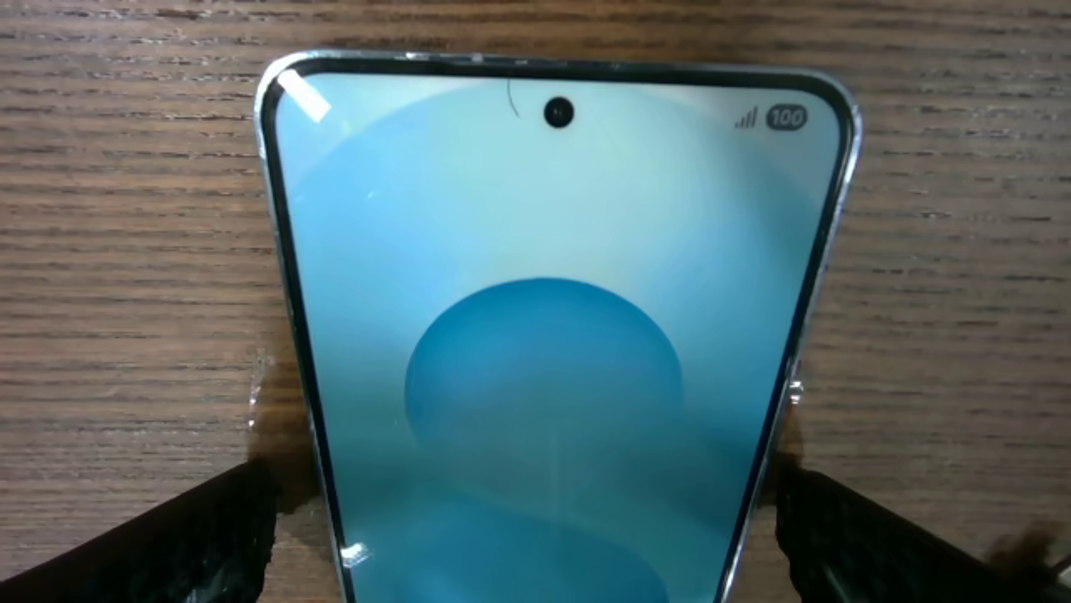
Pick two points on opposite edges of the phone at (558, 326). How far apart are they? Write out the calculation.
Actual size ≈ 7.2 cm
Edges: (293, 326), (804, 326)
Apparent size = 804 - 293 = 511 px
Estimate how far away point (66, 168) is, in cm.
7.3
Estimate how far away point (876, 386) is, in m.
0.091
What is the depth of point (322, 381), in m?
0.080
